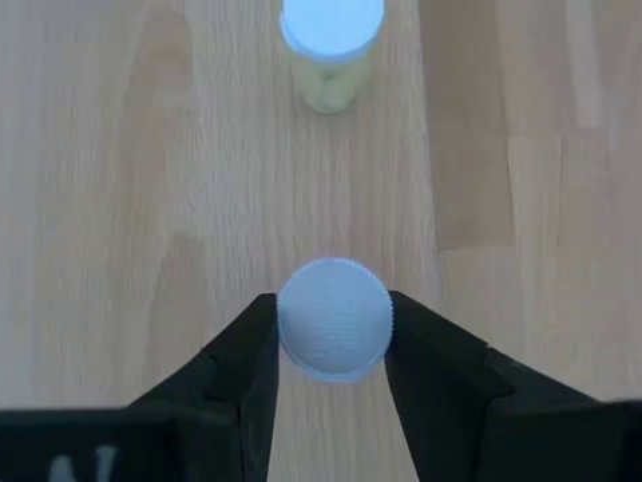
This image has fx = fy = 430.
Measured from the camera, the point at (46,260) is 6.8 inches away.
The depth at the point at (511,106) is 8.6 inches.
Relative to the camera, the point at (325,189) sits at a depth of 6.8 inches.
In this image, the depth of the point at (218,67) is roughly 6.9 inches.
In this image, the depth of the point at (292,238) is roughly 6.8 inches.
